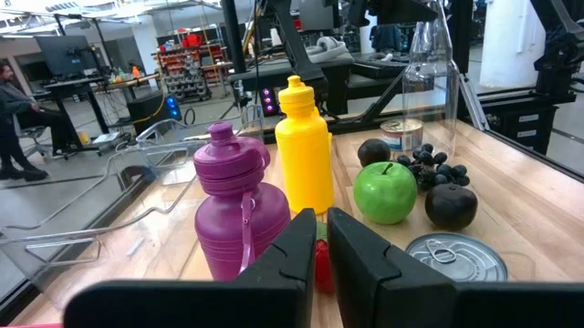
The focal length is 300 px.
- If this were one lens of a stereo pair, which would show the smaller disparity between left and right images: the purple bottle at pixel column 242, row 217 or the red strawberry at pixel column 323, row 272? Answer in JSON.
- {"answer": "the red strawberry"}
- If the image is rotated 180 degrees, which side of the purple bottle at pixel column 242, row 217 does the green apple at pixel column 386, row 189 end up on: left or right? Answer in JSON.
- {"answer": "left"}
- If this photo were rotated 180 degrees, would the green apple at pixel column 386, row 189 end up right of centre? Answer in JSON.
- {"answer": "no"}
